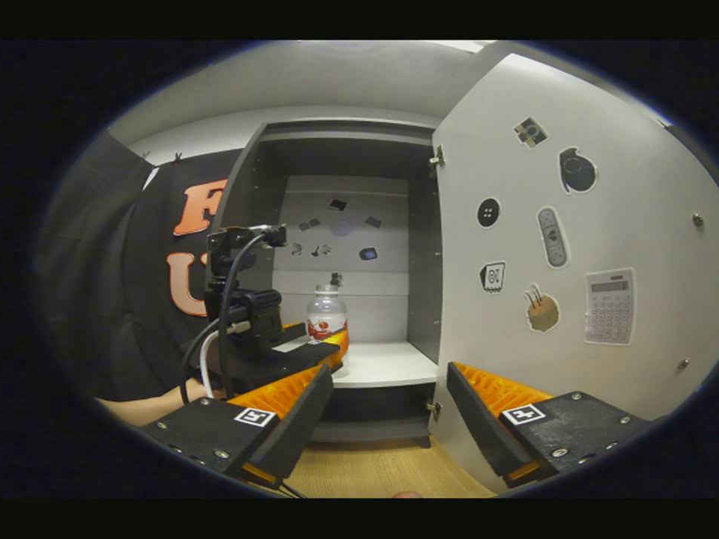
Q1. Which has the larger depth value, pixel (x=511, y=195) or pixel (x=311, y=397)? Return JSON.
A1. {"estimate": "pixel (x=511, y=195)"}

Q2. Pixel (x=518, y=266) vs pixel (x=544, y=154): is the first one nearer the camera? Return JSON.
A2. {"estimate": false}

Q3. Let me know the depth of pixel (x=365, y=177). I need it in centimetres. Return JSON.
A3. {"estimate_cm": 67.9}

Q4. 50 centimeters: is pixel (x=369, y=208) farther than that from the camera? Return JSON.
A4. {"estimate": true}

